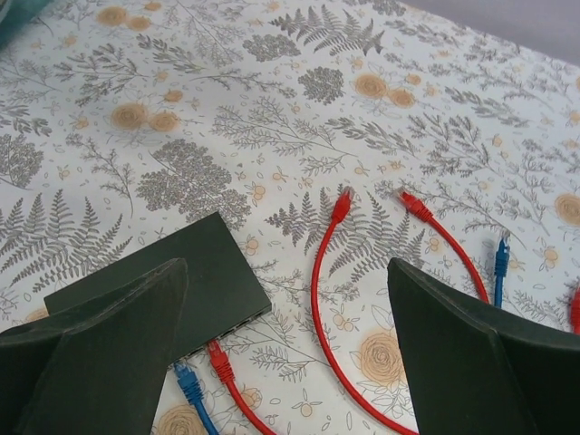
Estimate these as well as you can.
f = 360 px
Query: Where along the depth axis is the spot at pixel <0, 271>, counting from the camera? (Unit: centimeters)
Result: The depth is 32.0 centimeters.
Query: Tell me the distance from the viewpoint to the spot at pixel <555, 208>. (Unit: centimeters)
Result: Looks like 37.4 centimeters.
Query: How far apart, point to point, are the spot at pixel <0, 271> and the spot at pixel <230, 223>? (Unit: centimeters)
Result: 21.2 centimeters
